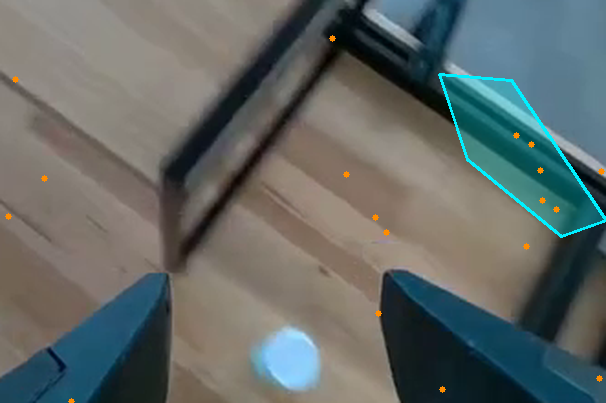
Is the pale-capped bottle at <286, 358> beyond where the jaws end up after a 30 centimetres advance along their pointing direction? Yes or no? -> no
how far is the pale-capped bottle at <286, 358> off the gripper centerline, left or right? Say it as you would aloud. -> right two centimetres
